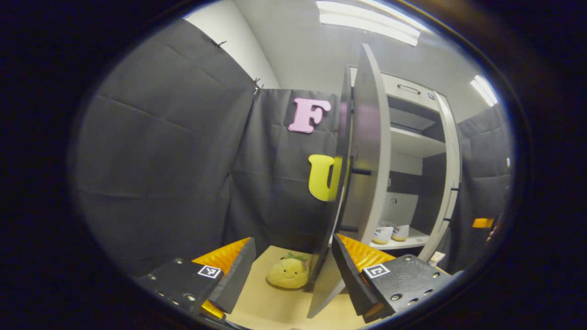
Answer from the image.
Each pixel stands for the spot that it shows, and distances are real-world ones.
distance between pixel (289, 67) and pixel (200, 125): 260.9 centimeters.
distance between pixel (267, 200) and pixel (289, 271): 56.6 centimeters.
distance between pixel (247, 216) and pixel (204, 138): 65.6 centimeters.
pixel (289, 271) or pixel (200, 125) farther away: Pixel (200, 125).
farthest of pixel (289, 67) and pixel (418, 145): Pixel (289, 67).
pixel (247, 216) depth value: 95.0 centimeters.
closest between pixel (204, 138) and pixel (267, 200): Pixel (204, 138).
